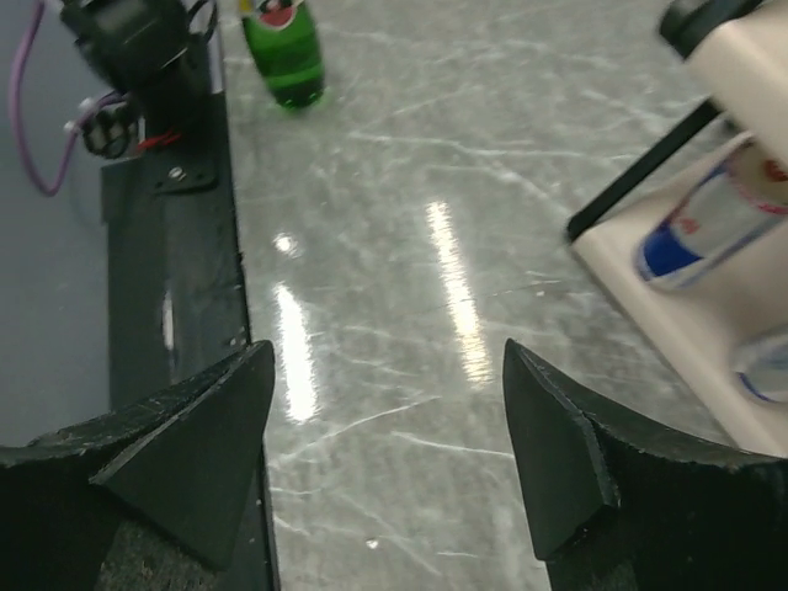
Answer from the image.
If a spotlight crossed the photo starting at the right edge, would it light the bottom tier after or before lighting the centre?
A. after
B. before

B

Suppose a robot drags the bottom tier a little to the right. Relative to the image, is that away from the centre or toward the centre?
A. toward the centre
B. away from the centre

B

